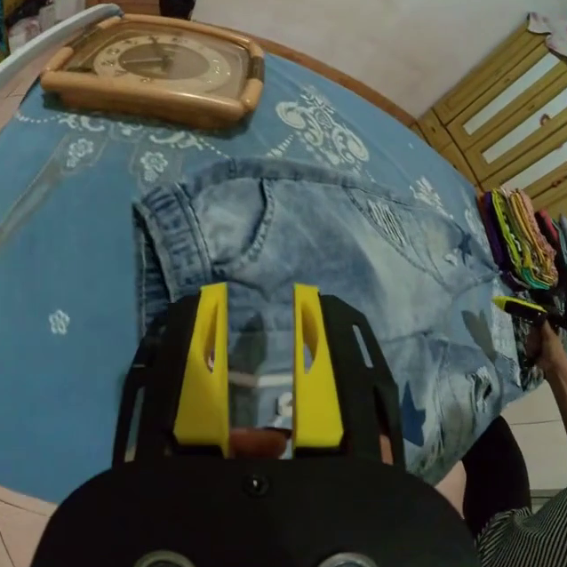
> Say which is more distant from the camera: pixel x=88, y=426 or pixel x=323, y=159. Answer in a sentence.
Pixel x=323, y=159 is further.
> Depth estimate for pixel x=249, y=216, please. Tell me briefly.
About 32.6 cm from the camera.
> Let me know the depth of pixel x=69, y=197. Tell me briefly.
Somewhere near 25.6 cm.
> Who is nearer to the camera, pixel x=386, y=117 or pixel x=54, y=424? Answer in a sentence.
Pretty sure it's pixel x=54, y=424.
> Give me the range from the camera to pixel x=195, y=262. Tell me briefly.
Close to 26.3 cm.
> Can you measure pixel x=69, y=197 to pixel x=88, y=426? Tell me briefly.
~30.2 cm
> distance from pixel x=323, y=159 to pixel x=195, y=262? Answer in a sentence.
I'd say 41.9 cm.
